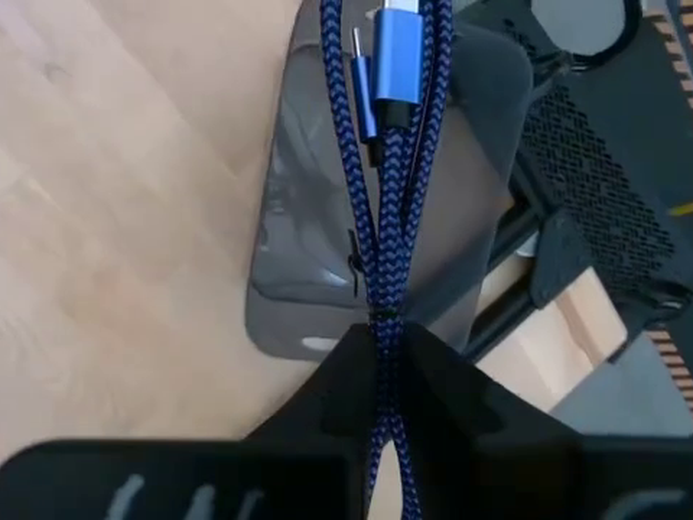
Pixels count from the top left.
> Give me the depth of point (x=101, y=286).
approx. 29.2 cm
> Which is at less depth: point (x=488, y=423) or point (x=64, y=302)?
point (x=488, y=423)
> depth of point (x=264, y=139)
approx. 30.2 cm
> Has point (x=311, y=217) got more than 60 cm of space between it and the camera? Yes or no?
no
